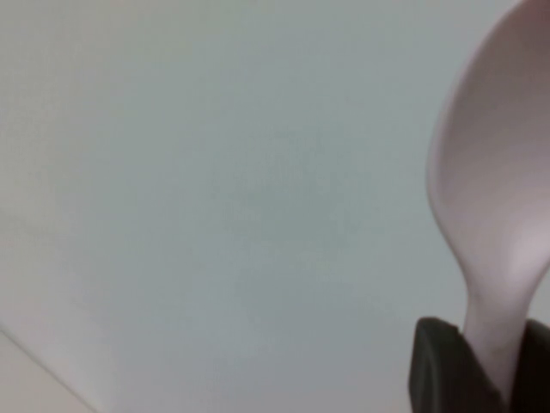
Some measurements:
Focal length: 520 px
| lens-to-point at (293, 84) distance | 31 centimeters |
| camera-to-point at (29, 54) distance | 56 centimeters |
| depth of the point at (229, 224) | 37 centimeters |
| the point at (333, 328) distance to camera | 31 centimeters |
